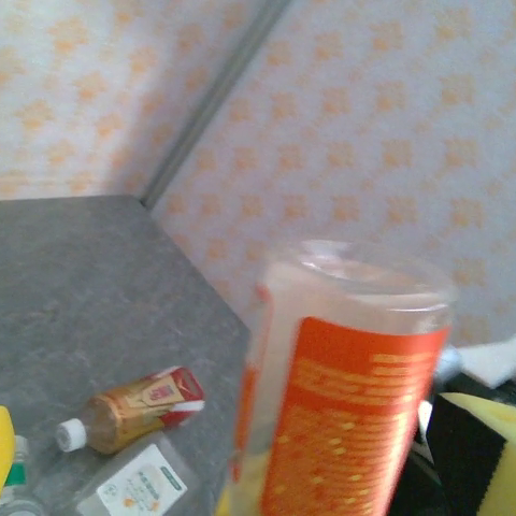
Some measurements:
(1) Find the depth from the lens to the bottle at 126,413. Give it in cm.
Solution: 46.3 centimeters
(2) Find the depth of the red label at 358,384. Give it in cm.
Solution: 11.4 centimeters
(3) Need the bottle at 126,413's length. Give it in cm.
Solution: 18.2 centimeters
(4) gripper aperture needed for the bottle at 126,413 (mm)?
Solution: 60 millimeters
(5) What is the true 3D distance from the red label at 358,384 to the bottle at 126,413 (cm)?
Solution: 39.8 centimeters
